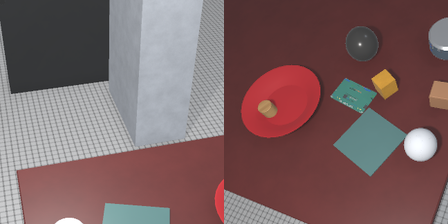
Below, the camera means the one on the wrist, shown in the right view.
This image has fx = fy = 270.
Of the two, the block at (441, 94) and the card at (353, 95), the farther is the card.
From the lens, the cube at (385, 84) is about 0.527 m away.
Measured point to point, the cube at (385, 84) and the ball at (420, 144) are 0.156 m apart.
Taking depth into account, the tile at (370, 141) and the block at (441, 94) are 0.155 m apart.
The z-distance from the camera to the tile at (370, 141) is 0.510 m.
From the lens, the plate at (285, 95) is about 0.644 m away.
